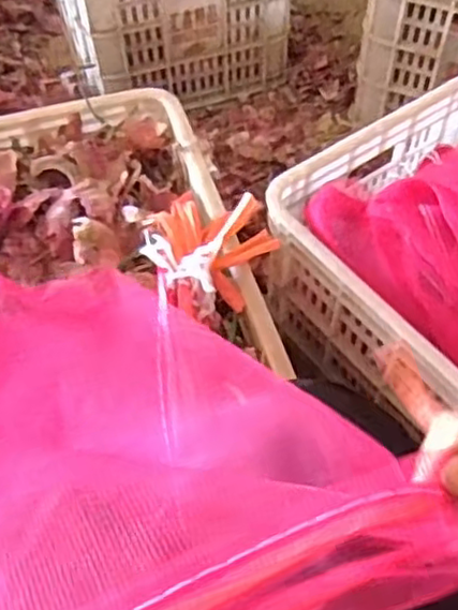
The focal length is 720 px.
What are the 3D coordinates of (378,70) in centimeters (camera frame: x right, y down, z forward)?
(23.4, -36.6, 113.4)

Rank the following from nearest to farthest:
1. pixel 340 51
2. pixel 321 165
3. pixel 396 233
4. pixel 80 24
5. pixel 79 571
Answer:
1. pixel 79 571
2. pixel 396 233
3. pixel 321 165
4. pixel 80 24
5. pixel 340 51

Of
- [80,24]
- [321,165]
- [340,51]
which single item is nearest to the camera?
[321,165]

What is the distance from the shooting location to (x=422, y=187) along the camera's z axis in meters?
0.713

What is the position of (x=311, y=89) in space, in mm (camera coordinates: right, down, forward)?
(147, -378, 1280)

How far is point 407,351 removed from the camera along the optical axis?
0.679 meters

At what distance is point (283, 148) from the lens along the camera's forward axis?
1212mm

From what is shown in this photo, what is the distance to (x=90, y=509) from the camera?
15.11 inches

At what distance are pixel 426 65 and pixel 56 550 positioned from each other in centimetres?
96.3

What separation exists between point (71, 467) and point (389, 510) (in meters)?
0.185

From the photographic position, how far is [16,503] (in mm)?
405

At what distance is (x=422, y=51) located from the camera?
1.087 m

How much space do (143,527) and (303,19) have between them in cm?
121.7

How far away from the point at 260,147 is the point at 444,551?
0.916 metres

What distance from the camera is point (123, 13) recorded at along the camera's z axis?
1108 millimetres

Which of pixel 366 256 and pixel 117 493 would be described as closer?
pixel 117 493

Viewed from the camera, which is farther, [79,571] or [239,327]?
[239,327]

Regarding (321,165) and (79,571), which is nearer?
(79,571)

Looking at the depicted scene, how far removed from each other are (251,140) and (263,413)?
831 mm

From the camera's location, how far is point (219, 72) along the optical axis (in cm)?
124.6

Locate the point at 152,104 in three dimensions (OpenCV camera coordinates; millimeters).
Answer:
(-89, -237, 873)

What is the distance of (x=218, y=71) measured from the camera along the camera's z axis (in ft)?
4.079

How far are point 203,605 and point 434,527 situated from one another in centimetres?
13.4
